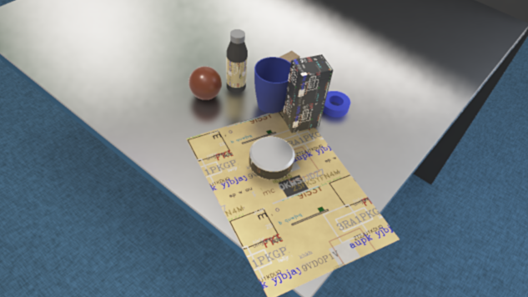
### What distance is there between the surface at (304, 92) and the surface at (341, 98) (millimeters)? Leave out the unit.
163

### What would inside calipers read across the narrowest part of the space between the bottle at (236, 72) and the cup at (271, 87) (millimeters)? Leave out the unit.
30

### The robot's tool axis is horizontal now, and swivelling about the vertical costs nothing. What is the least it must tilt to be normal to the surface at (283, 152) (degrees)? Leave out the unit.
90

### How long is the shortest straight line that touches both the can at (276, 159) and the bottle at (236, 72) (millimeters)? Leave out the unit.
165

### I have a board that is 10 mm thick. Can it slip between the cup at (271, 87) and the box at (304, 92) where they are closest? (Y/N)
N

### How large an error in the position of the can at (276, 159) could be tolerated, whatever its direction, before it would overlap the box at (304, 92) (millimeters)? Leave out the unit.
50

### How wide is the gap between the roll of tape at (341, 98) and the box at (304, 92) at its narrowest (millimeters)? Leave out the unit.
28

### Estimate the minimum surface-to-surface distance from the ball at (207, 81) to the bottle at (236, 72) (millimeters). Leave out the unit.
17

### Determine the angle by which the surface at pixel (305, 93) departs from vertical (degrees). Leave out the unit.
0

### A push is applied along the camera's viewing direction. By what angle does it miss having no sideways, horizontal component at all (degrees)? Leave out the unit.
41

